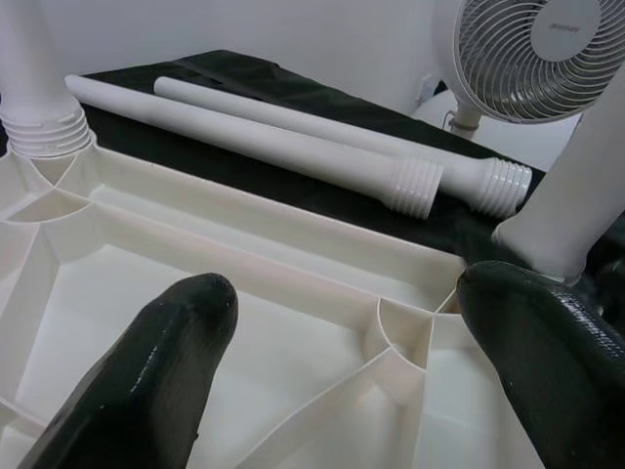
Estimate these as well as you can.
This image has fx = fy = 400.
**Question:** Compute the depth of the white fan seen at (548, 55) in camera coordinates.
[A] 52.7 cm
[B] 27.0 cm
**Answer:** [A] 52.7 cm

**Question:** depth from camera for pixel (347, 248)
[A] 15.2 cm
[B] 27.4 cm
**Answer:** [B] 27.4 cm

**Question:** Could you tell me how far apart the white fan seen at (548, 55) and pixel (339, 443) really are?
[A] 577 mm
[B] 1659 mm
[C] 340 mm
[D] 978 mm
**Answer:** [A] 577 mm

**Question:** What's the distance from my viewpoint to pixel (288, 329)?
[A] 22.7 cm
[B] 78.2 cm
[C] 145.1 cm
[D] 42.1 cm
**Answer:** [A] 22.7 cm

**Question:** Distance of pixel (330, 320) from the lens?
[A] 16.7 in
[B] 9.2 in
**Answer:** [B] 9.2 in

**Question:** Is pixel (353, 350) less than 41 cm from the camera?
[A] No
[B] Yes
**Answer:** [B] Yes

